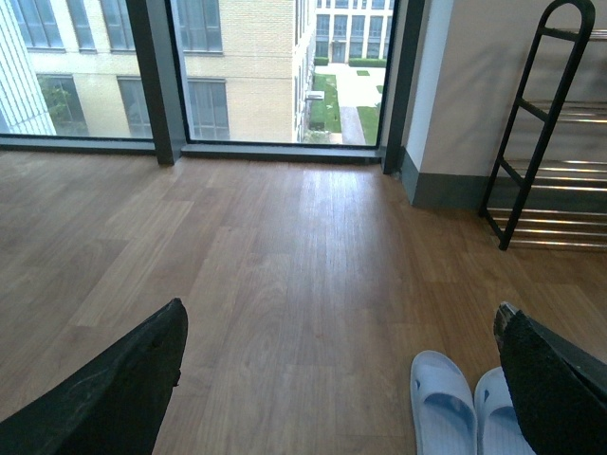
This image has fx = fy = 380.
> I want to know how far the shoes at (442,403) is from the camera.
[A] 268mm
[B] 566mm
[B]
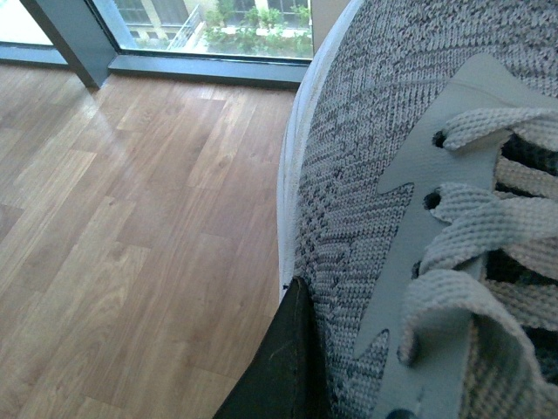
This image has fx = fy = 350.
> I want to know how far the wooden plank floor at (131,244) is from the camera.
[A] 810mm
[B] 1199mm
[A]
